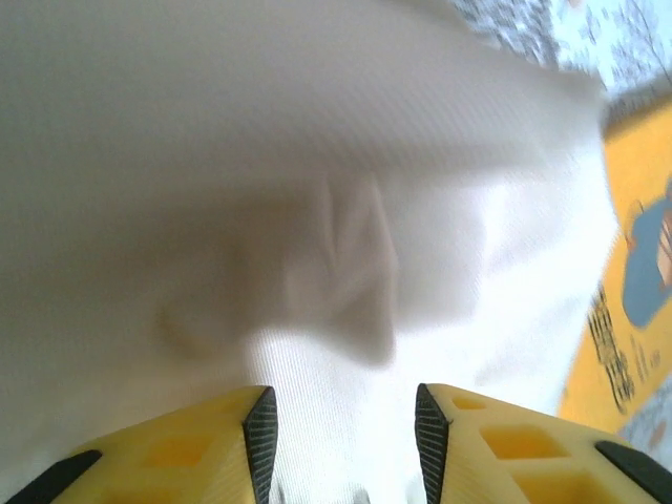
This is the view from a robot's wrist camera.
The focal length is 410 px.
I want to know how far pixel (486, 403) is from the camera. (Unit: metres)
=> 0.077 m.
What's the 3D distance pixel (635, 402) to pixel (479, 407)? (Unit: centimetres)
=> Just about 19.1 cm.
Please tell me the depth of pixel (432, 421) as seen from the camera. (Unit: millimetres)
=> Roughly 81 mm.
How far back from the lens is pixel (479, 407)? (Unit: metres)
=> Maybe 0.076 m.
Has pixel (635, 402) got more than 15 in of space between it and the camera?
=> Nope
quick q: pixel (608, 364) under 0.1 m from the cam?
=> Nope
